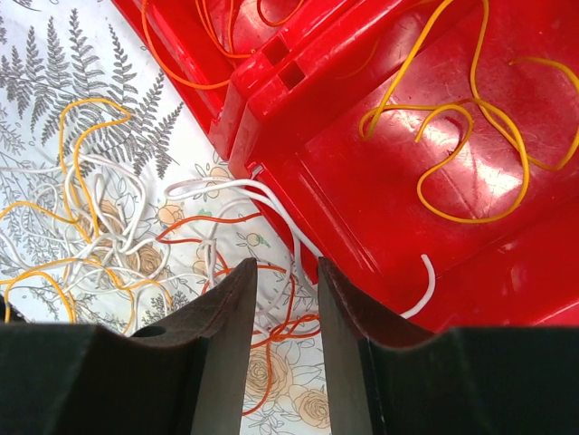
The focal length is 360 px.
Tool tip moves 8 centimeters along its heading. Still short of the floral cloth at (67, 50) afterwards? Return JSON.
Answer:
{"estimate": true}
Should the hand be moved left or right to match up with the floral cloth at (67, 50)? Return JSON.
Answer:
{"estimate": "left"}
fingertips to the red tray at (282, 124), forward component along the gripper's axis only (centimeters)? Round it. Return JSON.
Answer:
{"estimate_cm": 3}
